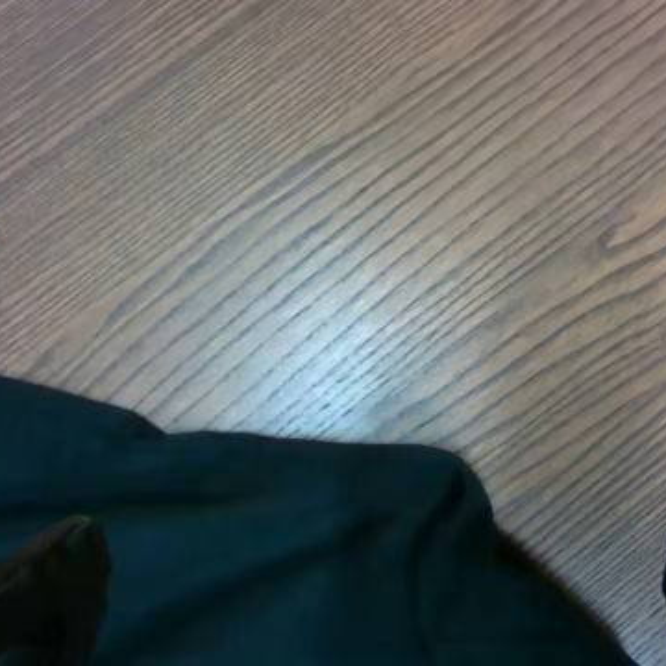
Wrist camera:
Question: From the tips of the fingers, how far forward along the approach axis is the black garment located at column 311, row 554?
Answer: The black garment located at column 311, row 554: 4.9 inches.

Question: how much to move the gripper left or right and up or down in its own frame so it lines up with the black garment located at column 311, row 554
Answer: Move the gripper 1.3 inches left and 5.0 inches down.

